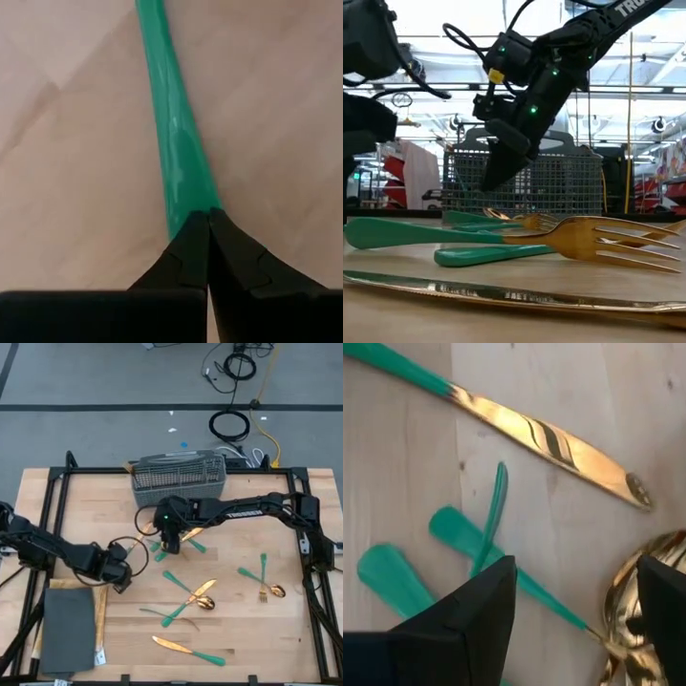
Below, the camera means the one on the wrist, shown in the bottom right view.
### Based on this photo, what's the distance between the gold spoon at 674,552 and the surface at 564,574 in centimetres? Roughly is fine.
Approx. 6 cm

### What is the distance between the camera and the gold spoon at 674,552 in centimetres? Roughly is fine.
Approx. 13 cm

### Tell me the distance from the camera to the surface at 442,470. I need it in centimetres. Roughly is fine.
Approx. 18 cm

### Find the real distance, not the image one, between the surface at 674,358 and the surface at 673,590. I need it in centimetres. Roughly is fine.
Approx. 18 cm

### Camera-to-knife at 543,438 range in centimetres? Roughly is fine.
Approx. 18 cm

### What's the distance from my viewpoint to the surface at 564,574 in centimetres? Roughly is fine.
Approx. 16 cm

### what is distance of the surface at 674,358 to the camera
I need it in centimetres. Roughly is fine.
Approx. 19 cm

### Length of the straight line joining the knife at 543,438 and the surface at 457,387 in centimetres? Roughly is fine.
Approx. 6 cm

